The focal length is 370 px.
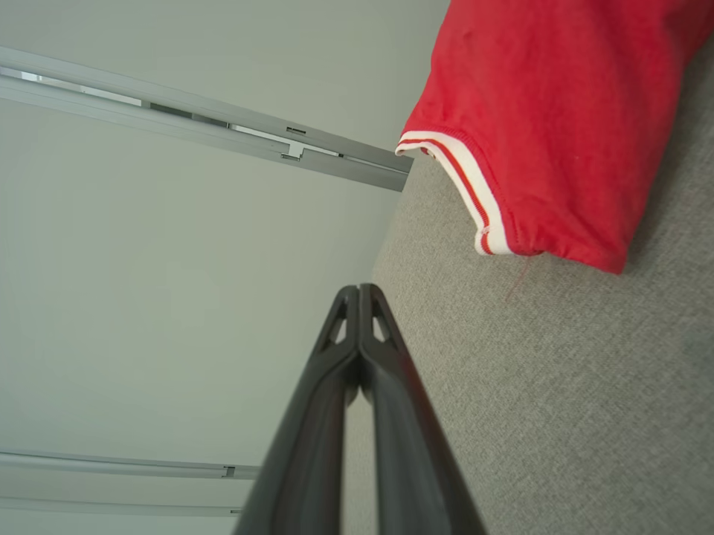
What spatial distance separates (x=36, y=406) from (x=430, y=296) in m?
0.754

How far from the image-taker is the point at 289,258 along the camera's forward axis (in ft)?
1.905

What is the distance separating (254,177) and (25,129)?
0.279 meters

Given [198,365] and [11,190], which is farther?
[198,365]

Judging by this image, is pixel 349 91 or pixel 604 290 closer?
pixel 604 290

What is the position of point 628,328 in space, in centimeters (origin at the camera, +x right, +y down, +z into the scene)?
(9.5, 2.1, 12.8)

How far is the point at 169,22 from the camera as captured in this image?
40.1 cm

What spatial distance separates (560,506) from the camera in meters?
0.139

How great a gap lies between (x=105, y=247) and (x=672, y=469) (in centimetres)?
61.5

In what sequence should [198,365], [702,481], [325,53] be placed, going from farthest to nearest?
[198,365]
[325,53]
[702,481]

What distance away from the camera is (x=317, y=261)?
59.1 cm

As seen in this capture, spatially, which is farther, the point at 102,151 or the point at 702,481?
the point at 102,151

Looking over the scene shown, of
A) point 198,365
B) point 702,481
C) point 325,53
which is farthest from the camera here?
point 198,365

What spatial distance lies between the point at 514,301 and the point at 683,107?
9.6 centimetres

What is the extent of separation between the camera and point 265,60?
439 millimetres

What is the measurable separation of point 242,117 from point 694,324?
1.589 feet

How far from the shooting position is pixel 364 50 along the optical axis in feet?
1.483

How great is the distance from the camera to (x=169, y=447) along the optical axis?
2.407 ft

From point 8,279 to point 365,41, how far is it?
0.599 m

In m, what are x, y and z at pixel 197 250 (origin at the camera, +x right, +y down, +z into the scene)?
(-0.239, -0.026, 0.542)

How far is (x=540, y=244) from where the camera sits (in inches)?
5.88

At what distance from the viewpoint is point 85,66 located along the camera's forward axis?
40.3 centimetres

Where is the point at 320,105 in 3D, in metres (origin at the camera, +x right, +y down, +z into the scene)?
(-0.047, -0.213, 0.477)
